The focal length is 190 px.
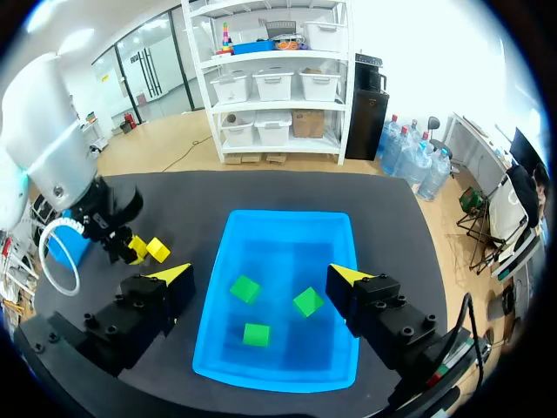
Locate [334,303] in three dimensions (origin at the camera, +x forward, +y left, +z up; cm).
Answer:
(12.1, -5.2, -7.8)

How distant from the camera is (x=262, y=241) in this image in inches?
11.82

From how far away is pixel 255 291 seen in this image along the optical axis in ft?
0.728

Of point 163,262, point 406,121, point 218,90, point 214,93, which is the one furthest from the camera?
point 214,93

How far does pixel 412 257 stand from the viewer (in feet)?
0.809

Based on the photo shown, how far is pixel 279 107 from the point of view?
4.076 feet

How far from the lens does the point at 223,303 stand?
0.214 meters

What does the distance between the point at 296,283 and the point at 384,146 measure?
1581 mm

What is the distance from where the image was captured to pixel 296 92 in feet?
4.383

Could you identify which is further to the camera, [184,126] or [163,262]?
[184,126]

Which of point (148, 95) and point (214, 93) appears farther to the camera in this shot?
point (148, 95)

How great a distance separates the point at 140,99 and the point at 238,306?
424.7cm

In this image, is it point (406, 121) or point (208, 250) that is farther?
point (406, 121)

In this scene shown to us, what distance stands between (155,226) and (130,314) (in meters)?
0.332

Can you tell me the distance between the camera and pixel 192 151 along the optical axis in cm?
190.8

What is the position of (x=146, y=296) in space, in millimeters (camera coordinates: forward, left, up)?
(85, 75, -58)

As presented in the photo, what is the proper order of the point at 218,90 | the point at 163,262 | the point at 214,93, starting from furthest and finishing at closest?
1. the point at 214,93
2. the point at 218,90
3. the point at 163,262

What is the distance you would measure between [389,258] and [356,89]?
1328 millimetres

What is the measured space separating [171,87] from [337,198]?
3.649m

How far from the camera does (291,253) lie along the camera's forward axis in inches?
11.10

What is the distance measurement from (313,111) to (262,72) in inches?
20.33

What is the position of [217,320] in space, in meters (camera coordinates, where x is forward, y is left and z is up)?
(0.191, 0.063, -0.147)

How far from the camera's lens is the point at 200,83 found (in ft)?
3.732
